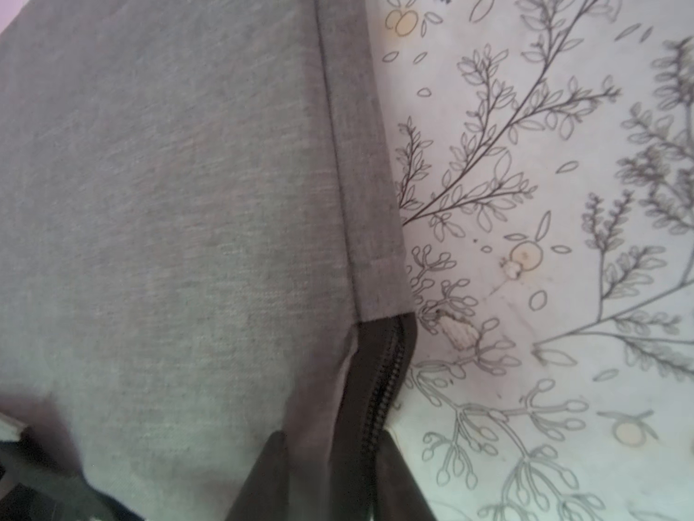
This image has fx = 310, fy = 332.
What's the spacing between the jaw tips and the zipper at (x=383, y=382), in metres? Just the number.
0.027
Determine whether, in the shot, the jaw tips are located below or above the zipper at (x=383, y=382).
below
